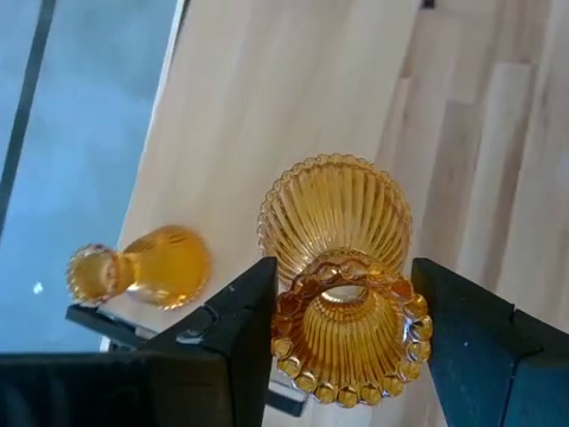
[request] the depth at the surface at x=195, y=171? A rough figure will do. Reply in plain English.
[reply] The surface at x=195, y=171 sits about 33 centimetres away.
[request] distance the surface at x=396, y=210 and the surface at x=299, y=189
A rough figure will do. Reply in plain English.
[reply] Best guess: 3 centimetres.
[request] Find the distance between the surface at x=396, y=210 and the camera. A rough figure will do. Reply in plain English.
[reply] Around 12 centimetres.
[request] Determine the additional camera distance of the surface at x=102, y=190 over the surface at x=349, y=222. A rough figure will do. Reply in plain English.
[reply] 134 centimetres, approximately.
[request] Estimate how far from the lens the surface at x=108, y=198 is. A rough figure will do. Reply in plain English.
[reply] The camera is 144 centimetres from the surface at x=108, y=198.
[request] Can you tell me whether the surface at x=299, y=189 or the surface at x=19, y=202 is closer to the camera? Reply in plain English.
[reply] That would be the surface at x=299, y=189.
